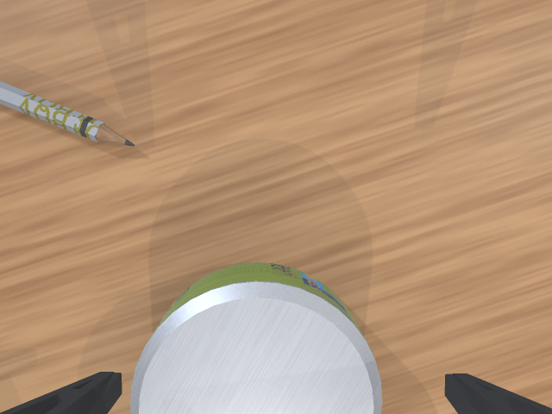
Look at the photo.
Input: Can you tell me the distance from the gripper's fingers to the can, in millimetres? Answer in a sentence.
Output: Right now, the can is 17 millimeters from the gripper tips.
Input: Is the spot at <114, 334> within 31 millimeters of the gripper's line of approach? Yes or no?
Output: No.
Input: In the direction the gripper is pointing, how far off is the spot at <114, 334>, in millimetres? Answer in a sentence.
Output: Looking down the gripper's axis, the fingertips are behind the spot at <114, 334> by 48 millimeters.
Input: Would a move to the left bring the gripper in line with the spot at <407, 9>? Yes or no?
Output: No.
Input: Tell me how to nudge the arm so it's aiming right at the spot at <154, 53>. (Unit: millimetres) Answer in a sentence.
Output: The alignment correction needed for the spot at <154, 53> in the gripper's frame is 48 millimeters to the left and 105 millimeters up.
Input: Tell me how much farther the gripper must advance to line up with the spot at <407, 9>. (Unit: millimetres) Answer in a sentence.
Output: Along the gripper's pointing direction, the spot at <407, 9> lies ahead of the fingertips by 50 millimeters.
